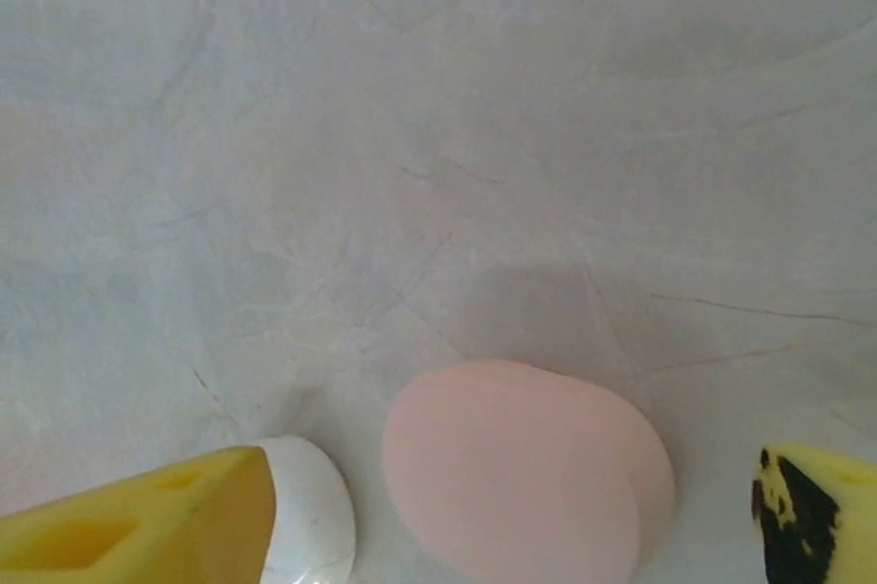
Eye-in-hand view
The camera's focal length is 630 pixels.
Question: Report the depth value at the pink case. (in cm)
Answer: 11.4 cm

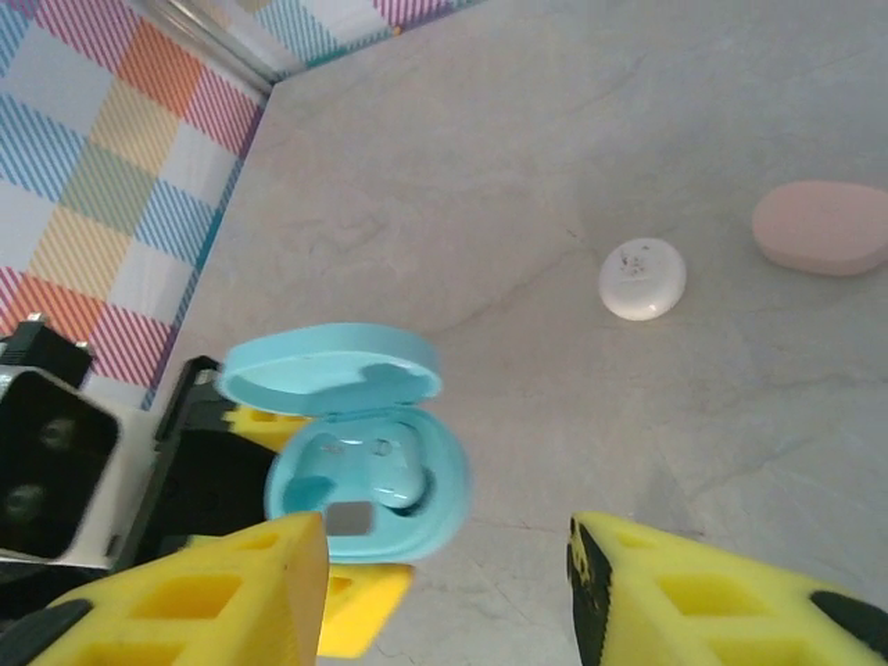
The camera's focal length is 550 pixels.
Question: Report the depth value at the white case at column 641, row 278. (in cm)
Answer: 30.7 cm

